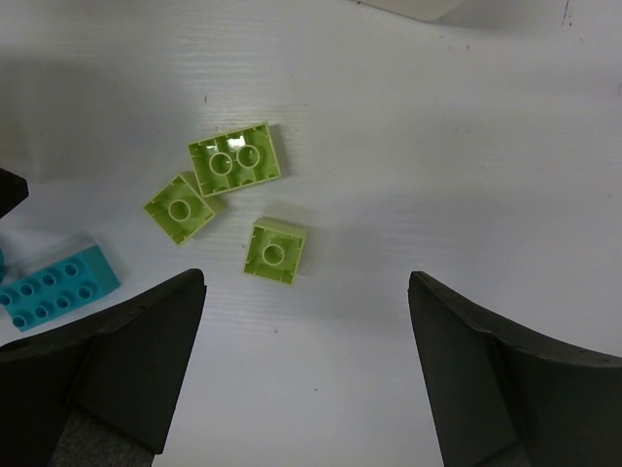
Input: Laying a cloth over one half of the frame, left or right, which half leaves the small lime-green plastic brick at column 178, row 208 covered?
Output: left
Input: Which way should a virtual pan shift the view, right or left, so that the small lime-green plastic brick at column 178, row 208 drifts toward the centre?
Output: left
